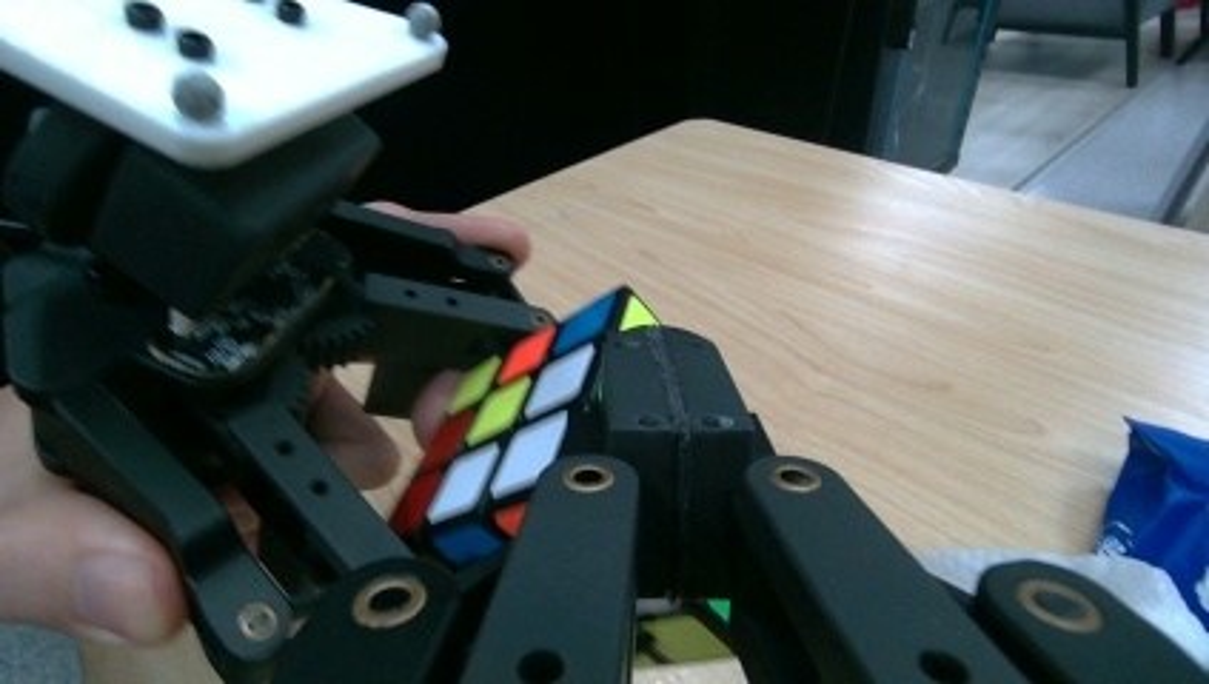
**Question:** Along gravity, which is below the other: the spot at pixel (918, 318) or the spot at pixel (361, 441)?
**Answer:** The spot at pixel (918, 318).

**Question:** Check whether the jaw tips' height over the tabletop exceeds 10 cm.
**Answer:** Yes.

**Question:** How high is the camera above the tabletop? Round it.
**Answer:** 21 cm.

